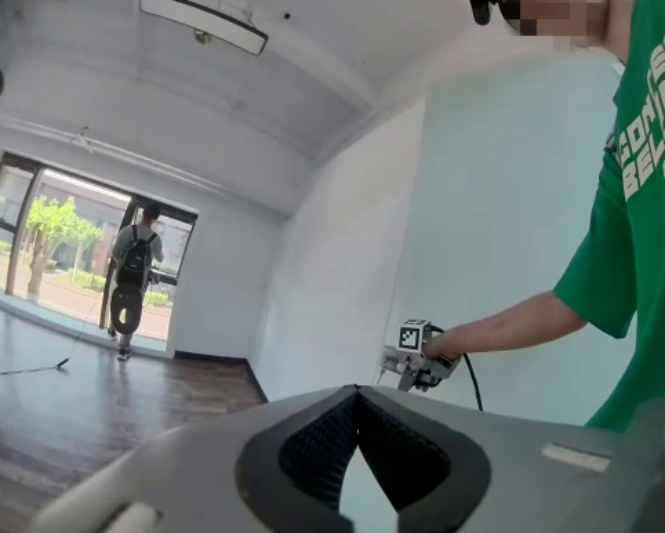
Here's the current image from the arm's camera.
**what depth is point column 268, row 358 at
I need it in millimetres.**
1976 mm

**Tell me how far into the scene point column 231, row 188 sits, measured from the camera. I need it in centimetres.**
231.4 cm

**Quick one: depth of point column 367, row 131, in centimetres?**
183.6 cm

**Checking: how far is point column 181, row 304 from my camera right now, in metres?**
2.243 m

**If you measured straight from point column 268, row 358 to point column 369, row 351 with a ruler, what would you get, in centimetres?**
140.8 cm

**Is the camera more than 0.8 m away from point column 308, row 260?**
Yes

